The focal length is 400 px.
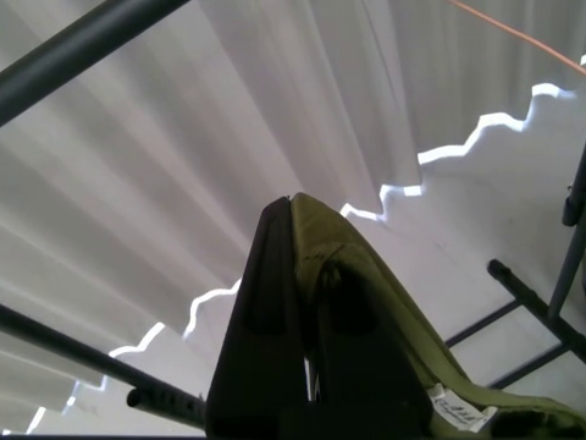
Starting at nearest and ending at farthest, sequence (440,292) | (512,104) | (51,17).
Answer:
(51,17), (440,292), (512,104)

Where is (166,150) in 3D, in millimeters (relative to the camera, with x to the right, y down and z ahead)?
(-324, -178, 987)

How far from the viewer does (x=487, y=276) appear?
3.900 feet

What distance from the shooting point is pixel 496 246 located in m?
1.232

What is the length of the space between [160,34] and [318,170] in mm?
628

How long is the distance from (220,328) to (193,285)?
7.12 inches

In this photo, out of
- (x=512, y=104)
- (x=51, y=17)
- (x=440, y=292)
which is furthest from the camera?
(x=512, y=104)

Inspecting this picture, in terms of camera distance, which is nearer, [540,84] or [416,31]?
[416,31]

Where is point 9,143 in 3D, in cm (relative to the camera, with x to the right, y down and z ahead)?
(-62.7, -16.9, 81.2)

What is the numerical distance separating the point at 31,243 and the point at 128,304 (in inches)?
16.07

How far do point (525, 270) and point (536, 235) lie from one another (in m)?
0.124

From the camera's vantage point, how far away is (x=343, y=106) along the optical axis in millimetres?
1127

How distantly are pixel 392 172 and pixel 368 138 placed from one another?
21.6 cm

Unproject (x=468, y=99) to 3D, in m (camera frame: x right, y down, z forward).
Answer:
(0.577, -0.397, 1.339)

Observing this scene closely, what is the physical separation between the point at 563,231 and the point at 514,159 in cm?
31.0

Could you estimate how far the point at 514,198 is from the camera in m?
1.301

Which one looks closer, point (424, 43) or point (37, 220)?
point (37, 220)

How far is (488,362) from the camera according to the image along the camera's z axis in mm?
1064

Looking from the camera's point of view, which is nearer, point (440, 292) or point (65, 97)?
point (65, 97)

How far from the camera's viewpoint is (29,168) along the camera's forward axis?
0.867 m

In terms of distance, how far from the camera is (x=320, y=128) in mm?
1161

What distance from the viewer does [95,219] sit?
103.6 cm

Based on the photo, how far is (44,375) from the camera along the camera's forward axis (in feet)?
4.319
